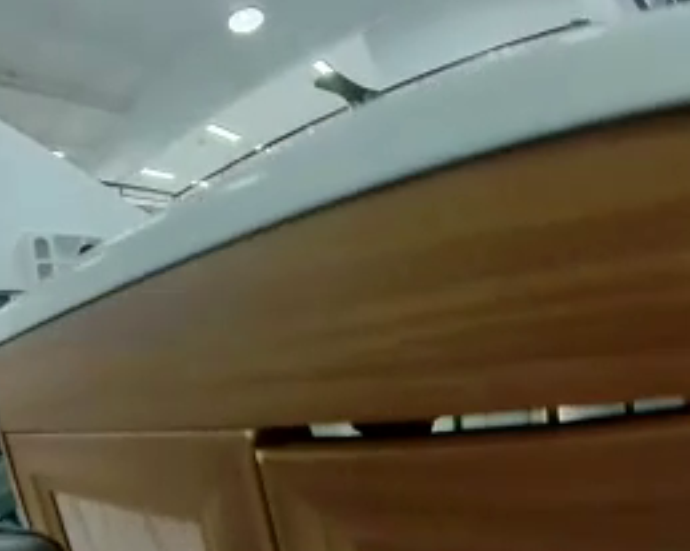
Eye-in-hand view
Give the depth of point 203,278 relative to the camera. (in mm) The camera sees point 203,278 at a depth of 151 mm.
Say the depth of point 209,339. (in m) Looking through the camera, point 209,339 is about 0.150 m away.
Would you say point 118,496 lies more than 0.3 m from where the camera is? Nope.
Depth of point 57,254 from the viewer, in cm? The range from the camera to point 57,254 is 351.2 cm.
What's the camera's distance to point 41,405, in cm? Point 41,405 is at a depth of 20.7 cm.
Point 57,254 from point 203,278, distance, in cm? A string stretched from point 57,254 to point 203,278 would measure 442.2 cm.
